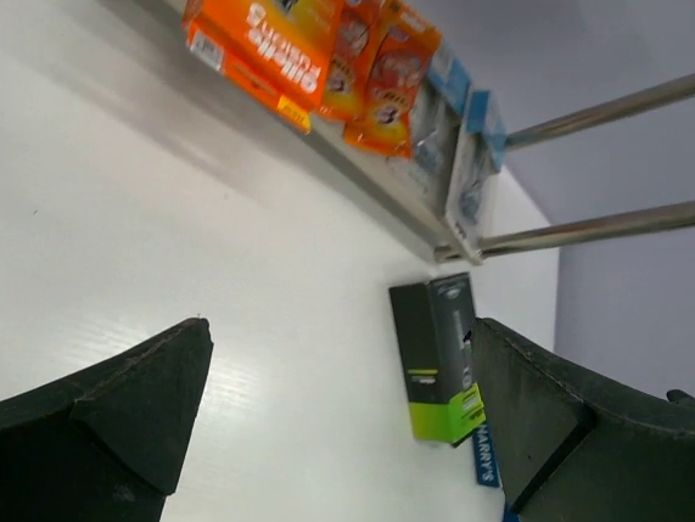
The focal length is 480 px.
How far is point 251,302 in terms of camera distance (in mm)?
412

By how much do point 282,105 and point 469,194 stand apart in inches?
11.22

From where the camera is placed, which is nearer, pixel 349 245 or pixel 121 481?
pixel 121 481

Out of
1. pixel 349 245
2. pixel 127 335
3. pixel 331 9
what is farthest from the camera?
pixel 349 245

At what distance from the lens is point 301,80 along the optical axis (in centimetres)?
33.0

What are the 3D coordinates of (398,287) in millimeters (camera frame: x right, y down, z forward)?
(58, 30, 538)

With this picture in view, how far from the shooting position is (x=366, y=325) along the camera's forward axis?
0.514 meters

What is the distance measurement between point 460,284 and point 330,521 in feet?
0.953

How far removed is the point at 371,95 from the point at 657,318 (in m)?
0.698

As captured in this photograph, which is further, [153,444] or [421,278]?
[421,278]

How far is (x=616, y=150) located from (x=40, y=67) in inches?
29.63

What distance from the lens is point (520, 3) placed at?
1.875ft

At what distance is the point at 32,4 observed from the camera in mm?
321

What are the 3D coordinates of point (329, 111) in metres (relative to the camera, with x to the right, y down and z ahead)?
(-0.015, -0.124, 0.397)

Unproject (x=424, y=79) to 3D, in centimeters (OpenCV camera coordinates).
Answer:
(8.4, -19.8, 52.4)

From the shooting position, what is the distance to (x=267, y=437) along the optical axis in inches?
15.91

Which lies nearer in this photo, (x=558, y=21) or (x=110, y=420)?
(x=110, y=420)

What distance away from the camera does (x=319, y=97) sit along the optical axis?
342mm

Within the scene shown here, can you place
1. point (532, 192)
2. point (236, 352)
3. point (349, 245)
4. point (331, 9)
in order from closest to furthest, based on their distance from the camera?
point (331, 9)
point (236, 352)
point (349, 245)
point (532, 192)

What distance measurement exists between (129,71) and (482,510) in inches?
25.62

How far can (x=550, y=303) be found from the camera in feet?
2.932

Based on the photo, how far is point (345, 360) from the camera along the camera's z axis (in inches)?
19.04

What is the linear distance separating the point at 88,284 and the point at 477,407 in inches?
17.08
